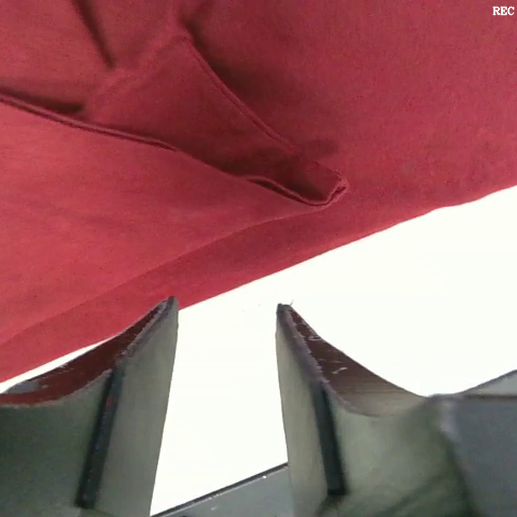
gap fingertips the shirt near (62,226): 0.088 m
